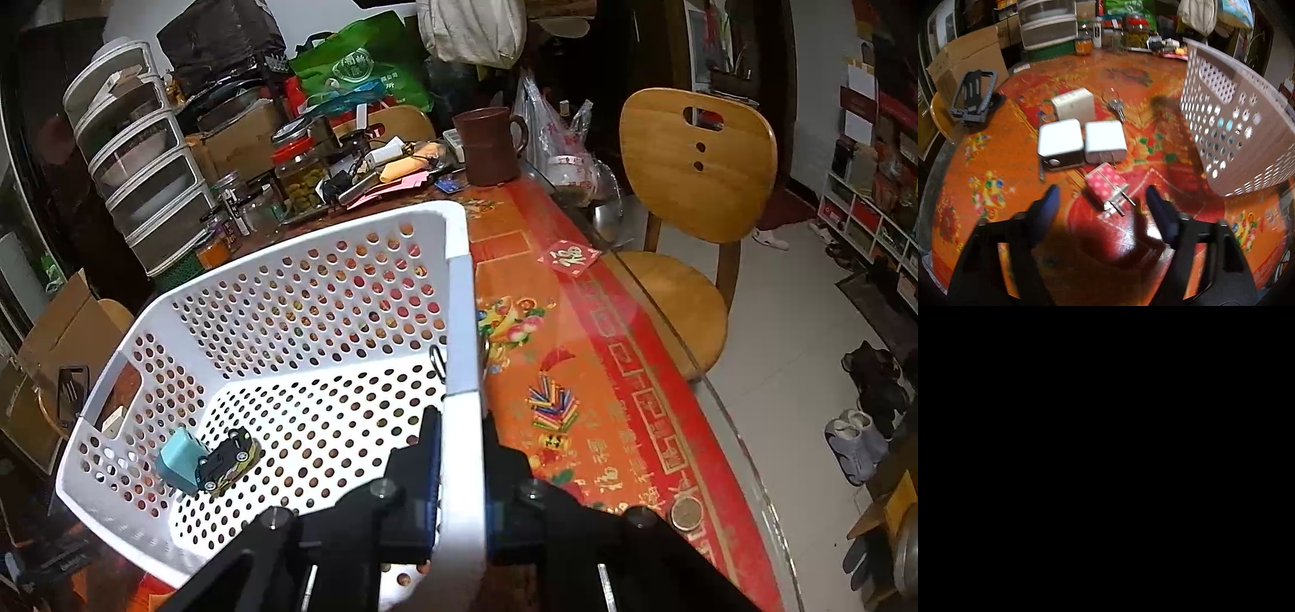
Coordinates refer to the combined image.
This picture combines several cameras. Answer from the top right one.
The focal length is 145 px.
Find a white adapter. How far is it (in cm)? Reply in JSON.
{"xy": [1073, 106], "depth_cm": 16.5}
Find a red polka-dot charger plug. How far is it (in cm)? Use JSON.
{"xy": [1104, 184], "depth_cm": 11.4}
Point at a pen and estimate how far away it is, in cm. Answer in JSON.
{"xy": [1040, 169], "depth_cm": 15.4}
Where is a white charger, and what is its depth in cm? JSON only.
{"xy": [1105, 139], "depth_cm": 15.1}
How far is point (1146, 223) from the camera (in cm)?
12.1
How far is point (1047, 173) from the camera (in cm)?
15.7
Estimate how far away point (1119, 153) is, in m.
0.150
